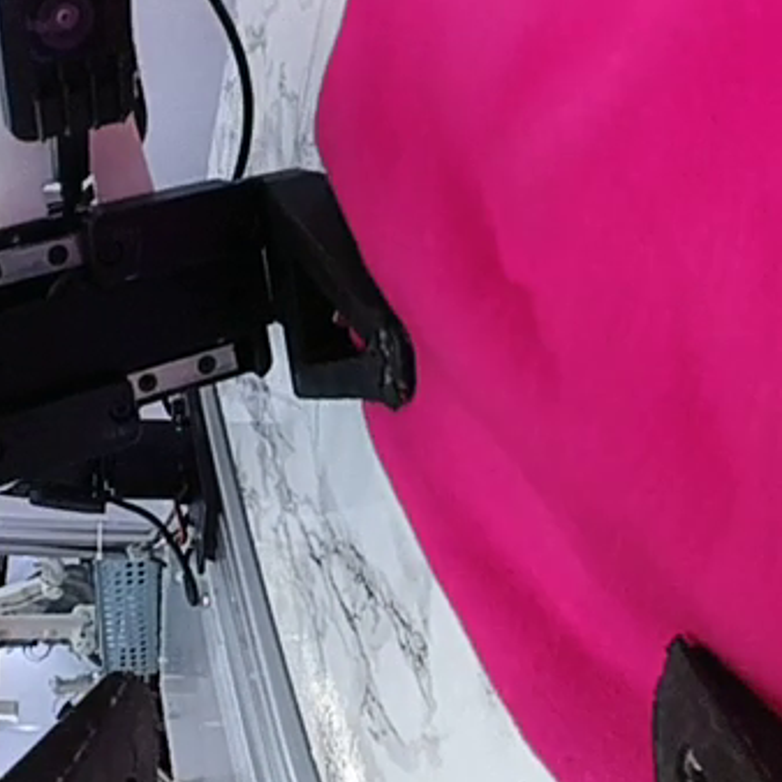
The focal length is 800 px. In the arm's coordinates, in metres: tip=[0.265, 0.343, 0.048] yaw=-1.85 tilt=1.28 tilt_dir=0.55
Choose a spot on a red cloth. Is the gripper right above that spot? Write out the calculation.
Red cloth: at (739, 105)
Where the gripper would land: (618, 680)
Error right in the image ~ 0.040 m
Error up in the image ~ 0.071 m
Image right, in the arm's axes = (cos(yaw), sin(yaw)) = (cos(-1.85), sin(-1.85)) = (-0.276, -0.961)
Image up, in the arm's axes = (-sin(yaw), cos(yaw)) = (0.961, -0.276)
Move = error right * image right + error up * image up = 0.040 * (-0.276, -0.961) + 0.071 * (0.961, -0.276) = (0.057, -0.058) m
New position = tip + move = (0.265, 0.343) + (0.057, -0.058) = (0.322, 0.285) m
Distance to move = sqrt(0.057**2 + (-0.058)**2) = 0.081 m
Lined up (within 0.02 m)? 0.081 >= 0.02, so no
